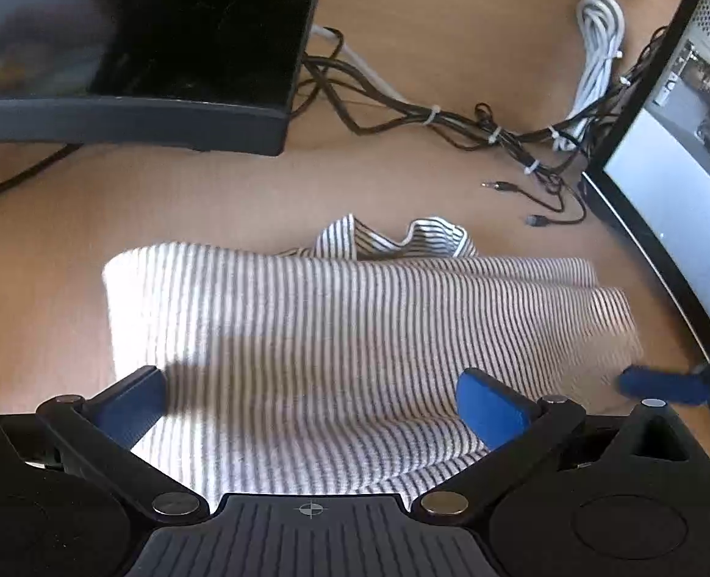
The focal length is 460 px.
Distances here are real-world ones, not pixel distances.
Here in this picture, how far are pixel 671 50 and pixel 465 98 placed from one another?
0.694ft

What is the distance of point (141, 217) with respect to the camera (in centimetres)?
23.0

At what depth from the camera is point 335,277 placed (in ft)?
0.540

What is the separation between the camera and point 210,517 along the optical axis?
6.2 cm

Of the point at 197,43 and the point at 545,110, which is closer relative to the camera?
the point at 197,43

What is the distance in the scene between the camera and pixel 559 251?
0.339m

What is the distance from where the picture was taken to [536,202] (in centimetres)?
37.1

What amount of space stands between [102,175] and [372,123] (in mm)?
209

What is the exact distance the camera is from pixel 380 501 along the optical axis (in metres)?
0.067

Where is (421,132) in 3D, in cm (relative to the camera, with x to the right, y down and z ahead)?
(5.8, -13.2, 37.1)

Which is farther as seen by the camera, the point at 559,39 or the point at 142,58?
the point at 559,39

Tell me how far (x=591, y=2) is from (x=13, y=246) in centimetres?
48.1

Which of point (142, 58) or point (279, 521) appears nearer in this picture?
point (279, 521)

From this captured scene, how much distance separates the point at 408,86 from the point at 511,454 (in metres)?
0.352

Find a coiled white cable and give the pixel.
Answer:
(598,41)

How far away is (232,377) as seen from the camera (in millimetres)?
136

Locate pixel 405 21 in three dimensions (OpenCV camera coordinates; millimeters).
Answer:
(45, -214, 322)

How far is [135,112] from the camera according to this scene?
0.131m
